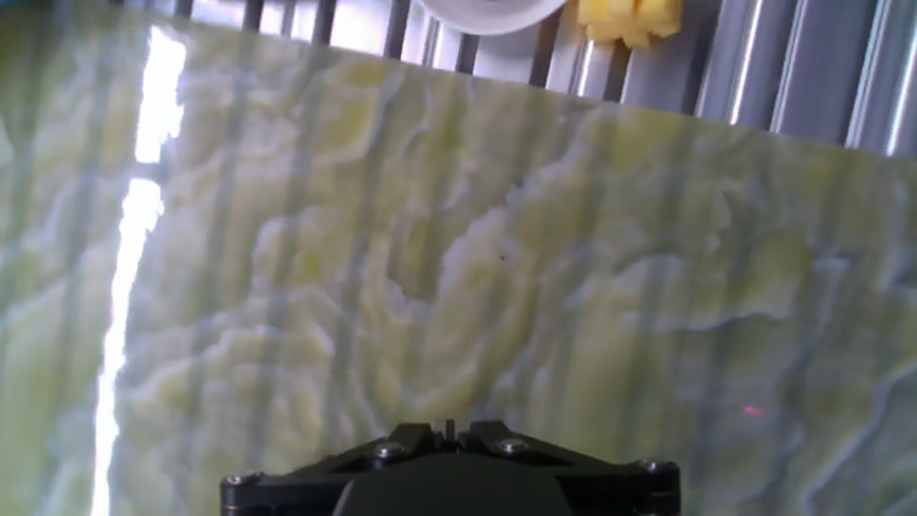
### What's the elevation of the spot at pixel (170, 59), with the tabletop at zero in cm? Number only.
0.0

